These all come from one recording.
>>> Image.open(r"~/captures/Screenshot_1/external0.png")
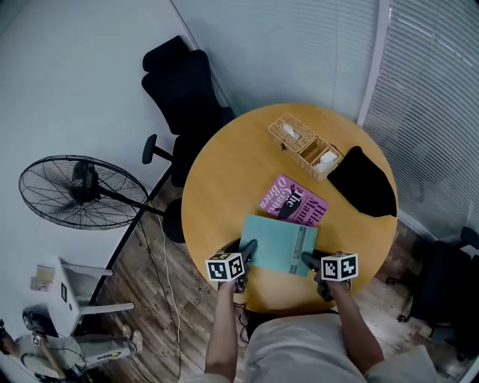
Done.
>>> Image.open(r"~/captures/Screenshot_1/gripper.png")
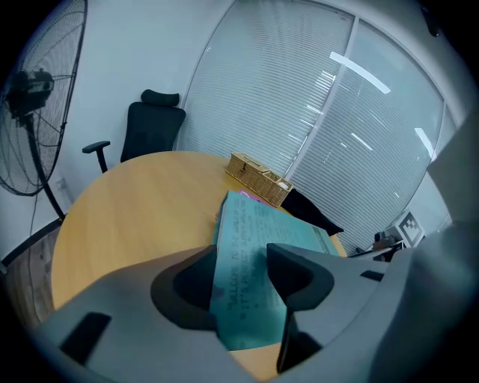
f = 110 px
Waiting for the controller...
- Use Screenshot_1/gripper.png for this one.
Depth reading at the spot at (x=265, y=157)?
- Looking through the camera, the spot at (x=265, y=157) is about 0.769 metres away.
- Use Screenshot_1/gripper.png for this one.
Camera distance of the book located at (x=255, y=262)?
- From the lens, the book located at (x=255, y=262) is about 0.094 metres away.
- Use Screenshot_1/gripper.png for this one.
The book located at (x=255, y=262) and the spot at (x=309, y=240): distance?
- The segment joining the book located at (x=255, y=262) and the spot at (x=309, y=240) has a length of 0.092 metres.
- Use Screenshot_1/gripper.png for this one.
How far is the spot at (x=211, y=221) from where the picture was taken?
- The estimated depth of the spot at (x=211, y=221) from the camera is 0.272 metres.
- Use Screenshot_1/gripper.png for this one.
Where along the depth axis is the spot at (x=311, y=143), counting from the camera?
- The scene depth at the spot at (x=311, y=143) is 0.626 metres.
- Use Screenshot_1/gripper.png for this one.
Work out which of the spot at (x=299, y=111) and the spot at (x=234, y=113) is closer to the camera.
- Measured from the camera, the closer of the spot at (x=299, y=111) and the spot at (x=234, y=113) is the spot at (x=299, y=111).
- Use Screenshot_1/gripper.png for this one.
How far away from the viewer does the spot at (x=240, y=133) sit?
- The spot at (x=240, y=133) is at a depth of 0.761 metres.
